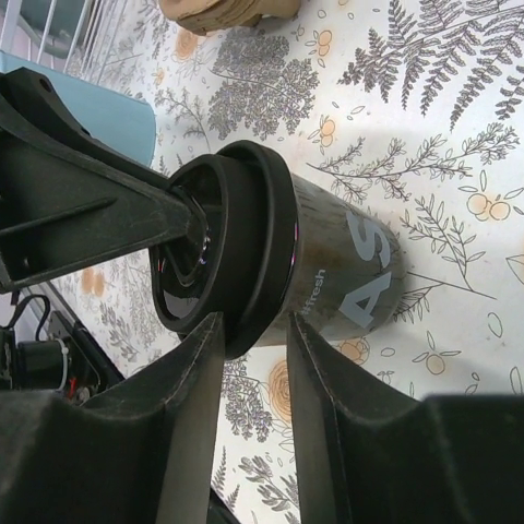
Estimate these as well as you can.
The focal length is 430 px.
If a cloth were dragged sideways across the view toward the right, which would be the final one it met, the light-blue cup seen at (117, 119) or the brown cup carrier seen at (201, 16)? the brown cup carrier
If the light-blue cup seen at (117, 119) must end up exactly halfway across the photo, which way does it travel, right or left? right
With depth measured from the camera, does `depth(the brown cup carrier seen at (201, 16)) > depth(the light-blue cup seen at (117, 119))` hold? no
